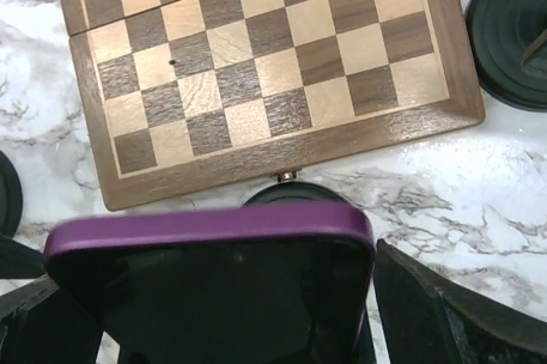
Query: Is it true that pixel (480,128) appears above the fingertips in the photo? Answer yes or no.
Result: yes
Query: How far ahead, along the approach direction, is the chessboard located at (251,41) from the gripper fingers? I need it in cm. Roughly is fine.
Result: 23
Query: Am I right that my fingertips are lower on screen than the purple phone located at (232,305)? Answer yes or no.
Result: no
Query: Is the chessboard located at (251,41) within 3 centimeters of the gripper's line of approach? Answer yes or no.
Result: no
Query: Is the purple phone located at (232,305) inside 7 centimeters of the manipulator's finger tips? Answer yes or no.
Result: yes
